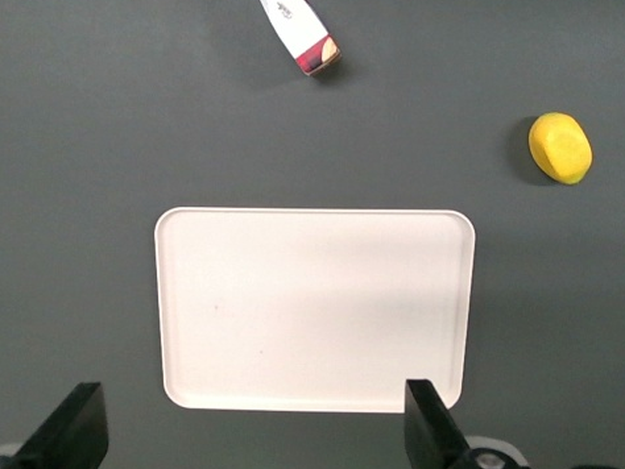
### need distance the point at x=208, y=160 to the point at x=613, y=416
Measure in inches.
23.1 inches.

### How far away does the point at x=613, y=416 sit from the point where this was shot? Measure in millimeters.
655 millimeters.

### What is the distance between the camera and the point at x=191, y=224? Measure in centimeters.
58.6 centimeters.

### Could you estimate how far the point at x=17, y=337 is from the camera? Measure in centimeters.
61.6 centimeters.

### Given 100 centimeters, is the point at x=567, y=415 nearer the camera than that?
Yes.

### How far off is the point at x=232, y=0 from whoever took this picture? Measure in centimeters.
52.9 centimeters.

